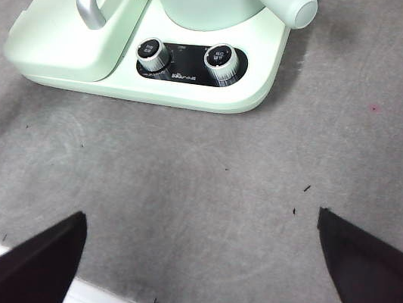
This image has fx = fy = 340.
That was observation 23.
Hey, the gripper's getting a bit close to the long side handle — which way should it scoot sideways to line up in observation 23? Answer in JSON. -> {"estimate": "right"}
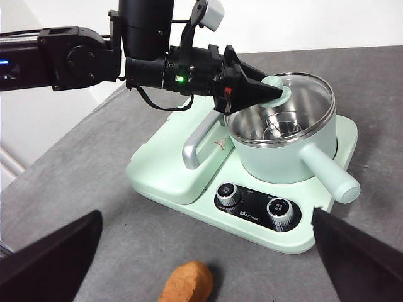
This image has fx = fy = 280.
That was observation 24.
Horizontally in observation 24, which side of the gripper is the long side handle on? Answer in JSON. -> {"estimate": "right"}
